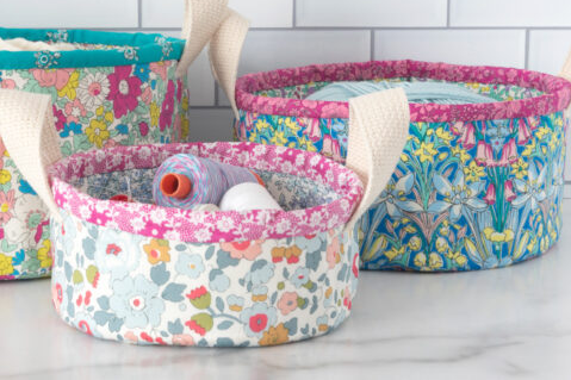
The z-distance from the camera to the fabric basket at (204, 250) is 88.2 cm.
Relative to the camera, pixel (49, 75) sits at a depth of 100.3 cm.
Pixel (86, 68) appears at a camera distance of 101.5 cm.
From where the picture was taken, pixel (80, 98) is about 101.6 cm away.
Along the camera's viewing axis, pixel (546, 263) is 106.6 cm out.
